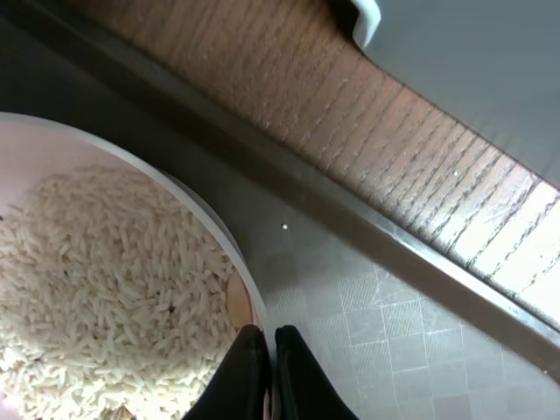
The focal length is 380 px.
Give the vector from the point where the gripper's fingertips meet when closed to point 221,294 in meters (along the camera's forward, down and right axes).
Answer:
(0.015, -0.009, -0.013)

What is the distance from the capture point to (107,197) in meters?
0.109

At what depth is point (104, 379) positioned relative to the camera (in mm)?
115

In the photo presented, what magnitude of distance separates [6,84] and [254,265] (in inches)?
3.85

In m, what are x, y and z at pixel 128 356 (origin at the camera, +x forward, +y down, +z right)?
(0.113, 0.045, -0.046)

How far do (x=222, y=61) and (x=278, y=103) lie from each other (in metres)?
0.021

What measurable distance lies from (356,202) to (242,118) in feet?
0.144

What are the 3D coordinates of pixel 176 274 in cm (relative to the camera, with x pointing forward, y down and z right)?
(11.1, 1.9, -3.0)

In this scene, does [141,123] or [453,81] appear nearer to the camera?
[453,81]

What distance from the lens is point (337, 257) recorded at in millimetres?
125

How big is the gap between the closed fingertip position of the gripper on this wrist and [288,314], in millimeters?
35

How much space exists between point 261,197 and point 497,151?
0.244 ft

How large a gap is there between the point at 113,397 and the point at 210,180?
74 millimetres

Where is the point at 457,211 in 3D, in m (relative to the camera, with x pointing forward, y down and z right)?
(0.122, 0.001, 0.056)

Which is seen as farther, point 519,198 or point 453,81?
point 519,198

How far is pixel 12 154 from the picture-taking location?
9.4 cm

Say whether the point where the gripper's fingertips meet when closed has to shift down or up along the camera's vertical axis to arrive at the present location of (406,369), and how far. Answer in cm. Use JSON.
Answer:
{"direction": "down", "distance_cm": 2.1}

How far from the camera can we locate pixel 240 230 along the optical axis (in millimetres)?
123

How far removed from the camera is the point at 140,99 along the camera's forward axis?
0.115 meters

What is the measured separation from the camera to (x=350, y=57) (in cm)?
11.4

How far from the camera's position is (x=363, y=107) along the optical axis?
117mm

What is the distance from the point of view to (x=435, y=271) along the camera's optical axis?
122 millimetres

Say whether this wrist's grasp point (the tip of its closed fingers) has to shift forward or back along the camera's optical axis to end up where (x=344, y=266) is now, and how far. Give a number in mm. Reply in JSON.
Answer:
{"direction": "forward", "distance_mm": 31}

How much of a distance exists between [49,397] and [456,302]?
0.445 ft
